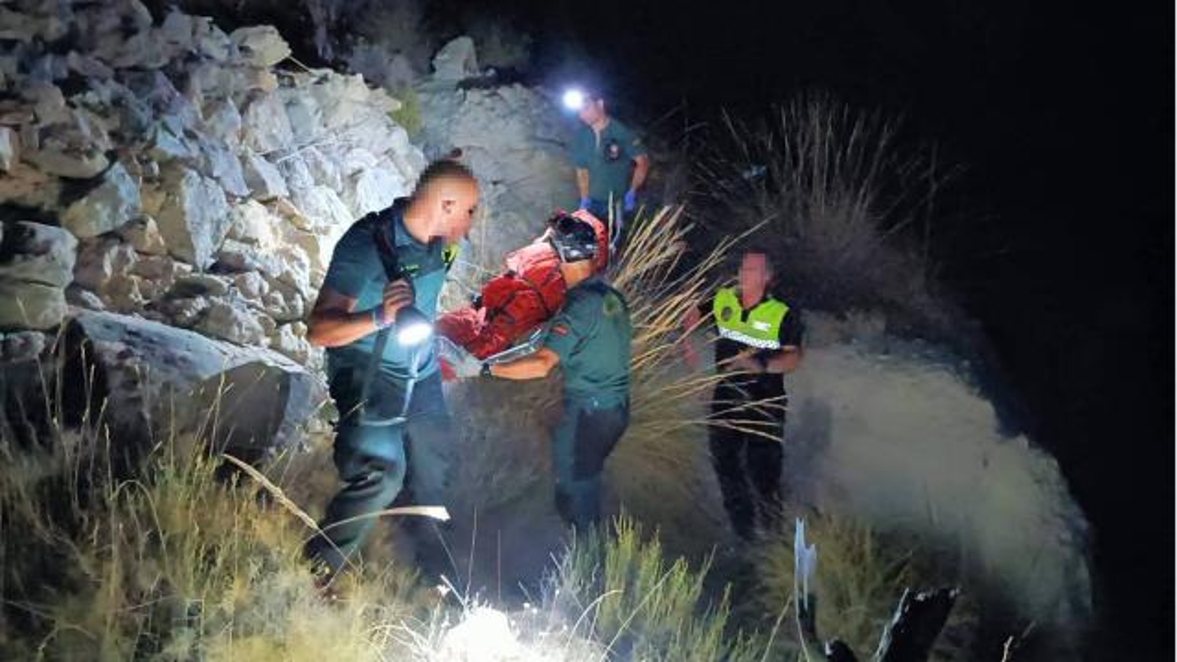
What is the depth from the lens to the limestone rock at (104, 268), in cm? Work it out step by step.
Edge pixels: (114, 236), (96, 293)
Physical size parallel to the image plane ~ 30.0 cm
Size in the image = sqrt((114 - 96)**2 + (293 - 236)**2) = 60 px
Focal length ~ 950 px
Distance from the camera = focal length * physical size / size in the image = 950 * 30.0 / 60 = 475.0 cm
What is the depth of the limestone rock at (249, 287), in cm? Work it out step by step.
Edge pixels: (235, 285), (269, 285)
Physical size parallel to the image plane ~ 18.8 cm
Size in the image = 269 - 235 = 34 px
Distance from the camera = focal length * physical size / size in the image = 950 * 18.8 / 34 = 525.3 cm
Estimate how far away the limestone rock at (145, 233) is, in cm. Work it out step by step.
Edge pixels: (117, 233), (161, 233)
Physical size parallel to the image plane ~ 23.0 cm
Size in the image = 161 - 117 = 44 px
Distance from the camera = focal length * physical size / size in the image = 950 * 23.0 / 44 = 496.6 cm
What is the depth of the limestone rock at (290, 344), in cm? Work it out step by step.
Edge pixels: (274, 332), (316, 355)
Physical size parallel to the image plane ~ 26.3 cm
Size in the image = sqrt((316 - 274)**2 + (355 - 332)**2) = 48 px
Distance from the camera = focal length * physical size / size in the image = 950 * 26.3 / 48 = 520.5 cm
